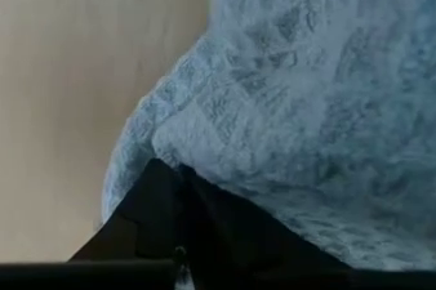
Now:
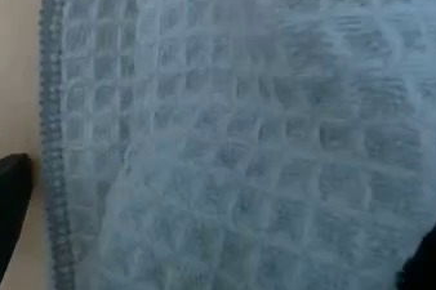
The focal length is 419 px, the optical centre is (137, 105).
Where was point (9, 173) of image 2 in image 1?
on the gripper
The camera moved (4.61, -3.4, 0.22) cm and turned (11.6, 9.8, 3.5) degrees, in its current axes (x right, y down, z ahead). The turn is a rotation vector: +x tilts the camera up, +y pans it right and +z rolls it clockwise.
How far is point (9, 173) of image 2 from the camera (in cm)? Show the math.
Same point in image 1: it moves with the camera, so can't triangulate
Depth by eye ~ 9.2 cm
